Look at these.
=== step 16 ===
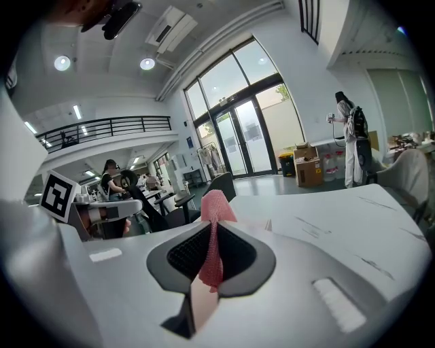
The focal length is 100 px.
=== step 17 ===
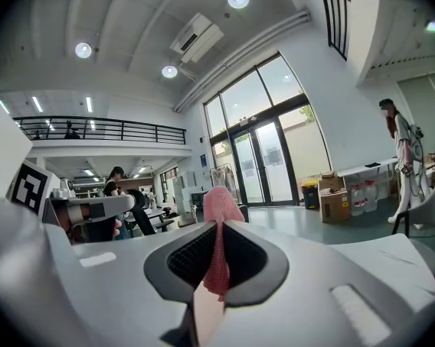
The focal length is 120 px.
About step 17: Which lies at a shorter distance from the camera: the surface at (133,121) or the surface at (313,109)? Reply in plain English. The surface at (313,109) is nearer the lens.
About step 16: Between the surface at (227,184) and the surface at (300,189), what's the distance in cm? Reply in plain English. Just about 149 cm.
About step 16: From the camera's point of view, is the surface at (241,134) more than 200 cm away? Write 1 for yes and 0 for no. 1
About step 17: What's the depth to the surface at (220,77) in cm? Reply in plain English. About 328 cm.
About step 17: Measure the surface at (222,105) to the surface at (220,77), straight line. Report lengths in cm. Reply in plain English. Looks like 99 cm.
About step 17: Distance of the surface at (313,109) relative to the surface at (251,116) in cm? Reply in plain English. Estimated: 164 cm.
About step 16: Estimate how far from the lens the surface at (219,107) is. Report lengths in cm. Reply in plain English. The depth is 307 cm.
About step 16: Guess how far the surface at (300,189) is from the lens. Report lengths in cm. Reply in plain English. Depth: 155 cm.
